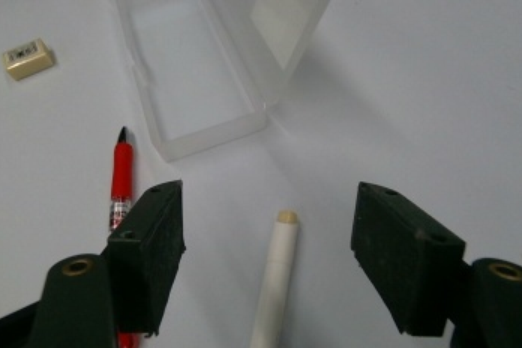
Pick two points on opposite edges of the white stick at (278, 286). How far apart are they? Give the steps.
True span ≈ 1.3 cm
Edges: (262, 283), (288, 288)
Span in pixels = sqrt((288 - 262)^2 + (288 - 283)^2) = 26 px
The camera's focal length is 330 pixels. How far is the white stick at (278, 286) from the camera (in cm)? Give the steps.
Distance from the camera = focal length * true span / span in pixels = 330 * 1.3 / 26 = 16.5 cm
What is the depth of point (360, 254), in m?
0.100
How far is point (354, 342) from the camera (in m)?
0.150
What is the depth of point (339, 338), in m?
0.151
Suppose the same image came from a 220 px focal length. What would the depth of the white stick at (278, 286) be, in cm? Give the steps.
Distance from the camera = focal length * true span / span in pixels = 220 * 1.3 / 26 = 11.0 cm
